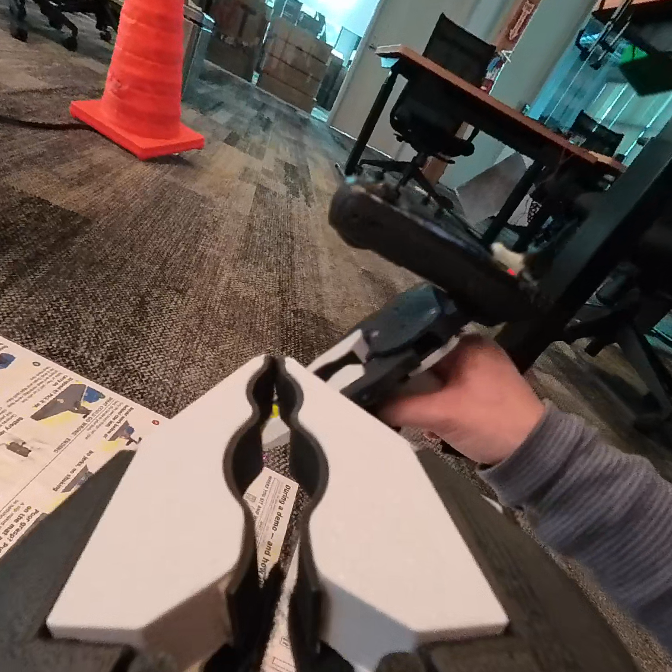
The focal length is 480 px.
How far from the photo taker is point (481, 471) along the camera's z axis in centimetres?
31.2

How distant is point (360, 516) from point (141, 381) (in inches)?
22.02

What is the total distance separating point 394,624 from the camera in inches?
2.39

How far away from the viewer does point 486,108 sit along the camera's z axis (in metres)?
2.75

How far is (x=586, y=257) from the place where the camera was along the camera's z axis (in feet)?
2.77

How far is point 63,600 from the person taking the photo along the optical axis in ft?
0.19

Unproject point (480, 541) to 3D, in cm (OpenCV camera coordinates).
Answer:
(2.3, 3.4, 7.6)

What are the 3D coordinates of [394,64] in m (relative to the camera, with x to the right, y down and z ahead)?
(0.273, -1.376, 2.798)

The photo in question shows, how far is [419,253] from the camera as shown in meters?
0.27

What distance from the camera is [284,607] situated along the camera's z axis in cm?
40.0

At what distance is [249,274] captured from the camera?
1053 mm

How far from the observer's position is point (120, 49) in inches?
53.84

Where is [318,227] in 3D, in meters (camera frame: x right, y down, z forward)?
(-0.075, -0.353, 1.705)

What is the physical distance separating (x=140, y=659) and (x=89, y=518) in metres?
0.03

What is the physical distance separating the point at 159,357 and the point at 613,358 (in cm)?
204.8

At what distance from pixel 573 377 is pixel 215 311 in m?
1.24
